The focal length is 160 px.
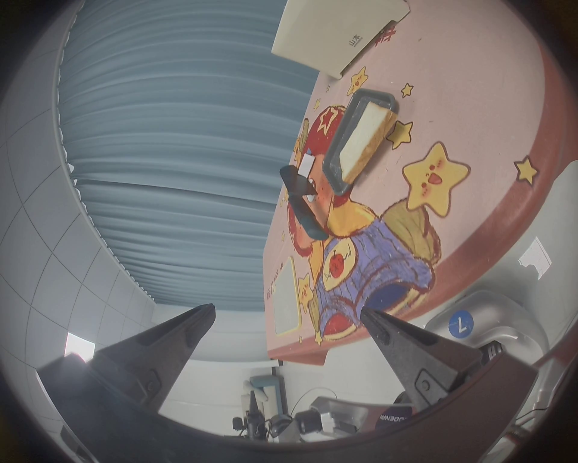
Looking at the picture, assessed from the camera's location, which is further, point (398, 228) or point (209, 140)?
point (209, 140)

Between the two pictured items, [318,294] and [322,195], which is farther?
[322,195]

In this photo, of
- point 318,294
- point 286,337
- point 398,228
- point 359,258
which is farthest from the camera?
point 286,337

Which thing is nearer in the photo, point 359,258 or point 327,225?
point 359,258

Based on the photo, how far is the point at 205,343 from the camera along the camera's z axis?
99.04 inches

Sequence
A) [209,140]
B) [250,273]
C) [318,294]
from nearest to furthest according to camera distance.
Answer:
[318,294]
[209,140]
[250,273]

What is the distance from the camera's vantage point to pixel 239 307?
3.151m

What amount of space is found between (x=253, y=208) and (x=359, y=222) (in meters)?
1.193

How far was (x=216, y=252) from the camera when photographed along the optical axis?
1.707 m

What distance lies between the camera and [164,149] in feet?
2.792

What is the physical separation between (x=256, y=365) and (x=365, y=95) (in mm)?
3601

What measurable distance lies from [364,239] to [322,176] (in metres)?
0.178

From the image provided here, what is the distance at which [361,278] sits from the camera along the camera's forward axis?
0.180 meters

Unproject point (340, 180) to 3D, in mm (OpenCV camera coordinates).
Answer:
(82, -81, 235)

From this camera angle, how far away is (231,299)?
109.05 inches

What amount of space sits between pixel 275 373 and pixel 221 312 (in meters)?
1.791

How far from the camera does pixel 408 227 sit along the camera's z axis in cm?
12.6

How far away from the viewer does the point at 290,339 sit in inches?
14.67

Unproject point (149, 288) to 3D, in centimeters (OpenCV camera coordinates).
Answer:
(-263.7, 108.0, 223.5)

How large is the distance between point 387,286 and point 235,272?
216.4 centimetres

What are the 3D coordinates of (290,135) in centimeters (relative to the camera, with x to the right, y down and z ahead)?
(1.4, -63.2, 94.0)

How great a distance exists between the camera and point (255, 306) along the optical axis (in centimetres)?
317.8

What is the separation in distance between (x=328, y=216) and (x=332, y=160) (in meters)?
0.101
